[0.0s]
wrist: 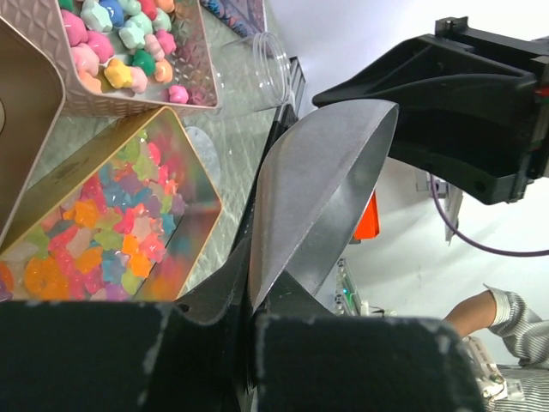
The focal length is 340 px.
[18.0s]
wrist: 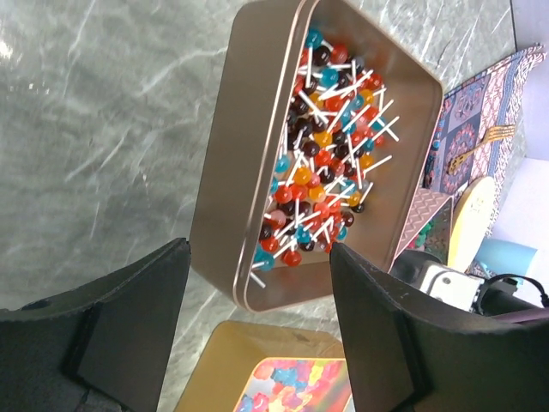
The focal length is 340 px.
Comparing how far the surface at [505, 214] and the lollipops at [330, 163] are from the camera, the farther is the surface at [505, 214].
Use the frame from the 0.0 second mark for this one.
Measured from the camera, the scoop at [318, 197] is 98 millimeters away.
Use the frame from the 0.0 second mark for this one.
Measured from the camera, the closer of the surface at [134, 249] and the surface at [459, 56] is the surface at [459, 56].
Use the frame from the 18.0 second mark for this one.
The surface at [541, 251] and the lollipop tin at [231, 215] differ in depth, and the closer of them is the lollipop tin at [231, 215].
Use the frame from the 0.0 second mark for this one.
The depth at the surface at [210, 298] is 83 millimeters.
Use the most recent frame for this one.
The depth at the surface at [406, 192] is 303 millimeters.
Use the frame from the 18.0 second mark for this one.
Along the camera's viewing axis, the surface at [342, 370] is 382 millimeters out.
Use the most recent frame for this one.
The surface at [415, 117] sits 299 millimeters from the camera.
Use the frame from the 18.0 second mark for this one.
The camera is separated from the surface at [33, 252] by 163 millimeters.
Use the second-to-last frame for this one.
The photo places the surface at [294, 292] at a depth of 88 millimeters.
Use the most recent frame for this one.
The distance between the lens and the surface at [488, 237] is 782 millimeters.
